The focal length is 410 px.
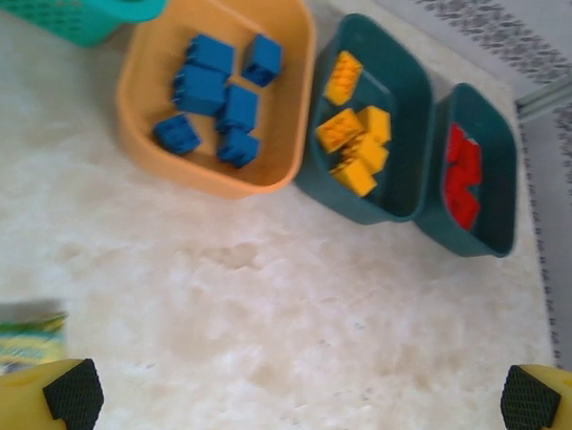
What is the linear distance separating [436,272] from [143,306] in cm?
38.9

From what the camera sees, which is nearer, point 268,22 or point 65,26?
point 65,26

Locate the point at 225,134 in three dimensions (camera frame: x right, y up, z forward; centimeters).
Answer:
(-5.8, 7.7, 40.6)

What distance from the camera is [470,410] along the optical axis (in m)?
0.523

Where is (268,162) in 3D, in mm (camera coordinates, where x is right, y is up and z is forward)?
(-17, 53, 423)

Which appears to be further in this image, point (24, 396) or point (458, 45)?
point (458, 45)

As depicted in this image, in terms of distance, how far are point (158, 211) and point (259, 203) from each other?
10.5cm

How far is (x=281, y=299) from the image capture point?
0.415 metres

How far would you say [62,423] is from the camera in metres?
0.080

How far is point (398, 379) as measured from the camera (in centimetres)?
47.0

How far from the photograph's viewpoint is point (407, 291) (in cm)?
51.6

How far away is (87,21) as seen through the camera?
1.064 ft

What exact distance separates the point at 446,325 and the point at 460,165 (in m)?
0.242

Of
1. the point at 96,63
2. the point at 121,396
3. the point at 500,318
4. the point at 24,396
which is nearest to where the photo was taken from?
the point at 24,396

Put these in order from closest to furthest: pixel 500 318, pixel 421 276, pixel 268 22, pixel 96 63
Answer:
pixel 96 63 < pixel 268 22 < pixel 421 276 < pixel 500 318

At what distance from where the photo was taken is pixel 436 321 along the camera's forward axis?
0.531 metres

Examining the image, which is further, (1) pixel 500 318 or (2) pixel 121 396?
(1) pixel 500 318

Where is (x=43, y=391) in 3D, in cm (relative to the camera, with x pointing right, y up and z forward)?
(-4.5, -3.3, 7.5)

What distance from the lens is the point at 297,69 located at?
1.441 feet

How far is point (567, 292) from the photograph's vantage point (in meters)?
0.743

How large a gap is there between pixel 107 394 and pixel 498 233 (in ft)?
1.754

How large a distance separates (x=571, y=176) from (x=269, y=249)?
0.682m

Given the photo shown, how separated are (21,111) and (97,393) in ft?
1.037
